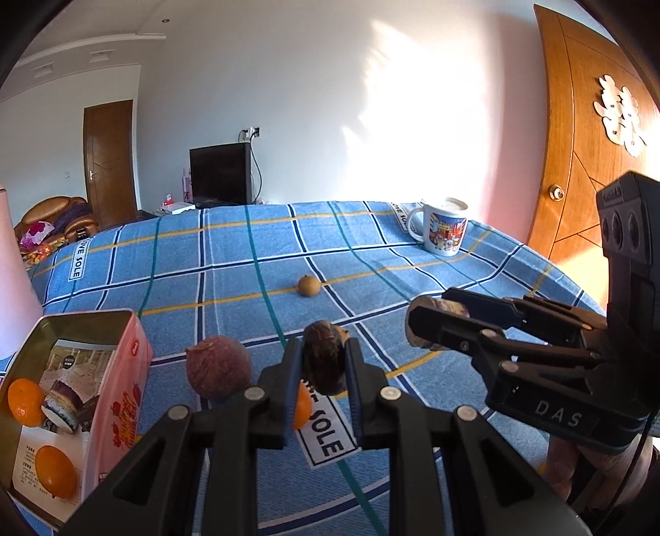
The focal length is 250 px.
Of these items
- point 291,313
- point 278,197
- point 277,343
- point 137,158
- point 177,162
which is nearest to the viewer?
point 277,343

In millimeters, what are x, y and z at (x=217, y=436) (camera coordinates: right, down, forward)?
(-30, 43, 57)

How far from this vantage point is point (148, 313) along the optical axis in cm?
23.8

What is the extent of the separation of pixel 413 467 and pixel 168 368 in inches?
8.19

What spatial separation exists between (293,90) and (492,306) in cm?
158.8

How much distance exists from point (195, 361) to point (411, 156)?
3.946ft

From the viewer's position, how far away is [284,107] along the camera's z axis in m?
1.268

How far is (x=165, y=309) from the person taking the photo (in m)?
0.246

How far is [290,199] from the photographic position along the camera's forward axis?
1.523m

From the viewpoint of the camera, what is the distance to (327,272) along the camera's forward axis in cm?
34.5

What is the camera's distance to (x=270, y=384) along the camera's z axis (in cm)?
8.4

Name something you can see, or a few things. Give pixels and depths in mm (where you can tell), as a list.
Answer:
- open tin (123,354): 137 mm
- wooden door (577,173)
- white wall (412,123): 948 mm
- dark wrinkled fruit (324,358): 114 mm

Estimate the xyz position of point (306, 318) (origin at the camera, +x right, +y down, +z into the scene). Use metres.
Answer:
(-0.017, 0.037, 0.260)

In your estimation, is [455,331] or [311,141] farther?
[311,141]

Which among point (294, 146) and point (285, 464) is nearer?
point (285, 464)

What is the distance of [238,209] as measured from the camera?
0.399 meters

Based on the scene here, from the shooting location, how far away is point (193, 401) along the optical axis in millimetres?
157

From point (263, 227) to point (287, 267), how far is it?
0.305 feet
